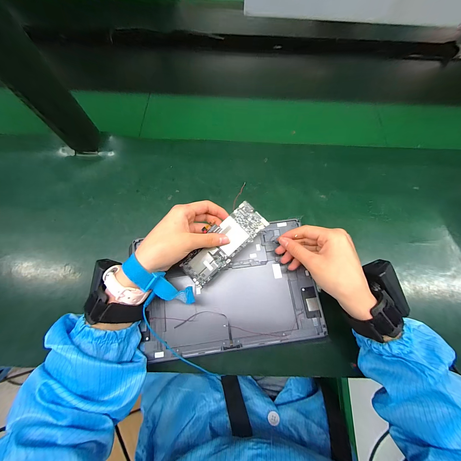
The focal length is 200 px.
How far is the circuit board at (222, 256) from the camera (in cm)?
26.7
